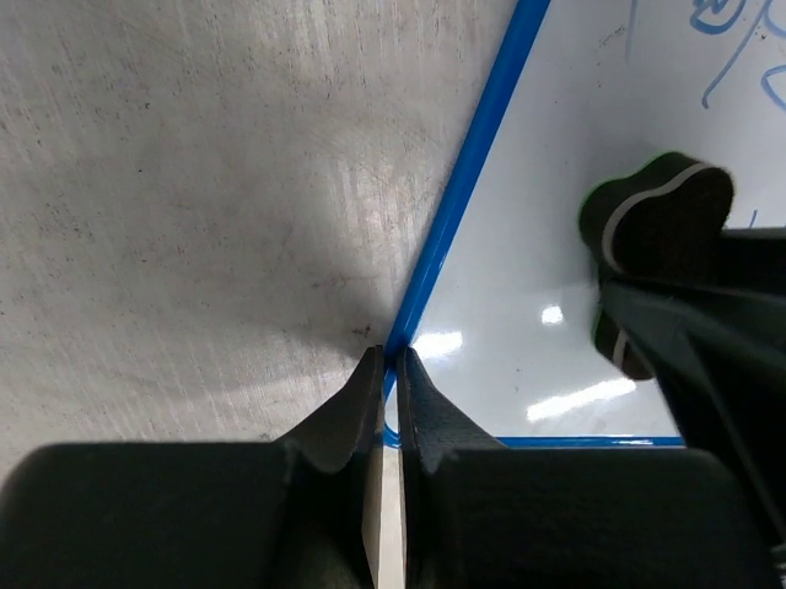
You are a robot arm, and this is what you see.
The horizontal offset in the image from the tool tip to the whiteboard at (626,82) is 68 millimetres to the right.
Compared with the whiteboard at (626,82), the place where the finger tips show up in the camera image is lower.
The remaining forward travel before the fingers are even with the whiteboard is 44 millimetres.
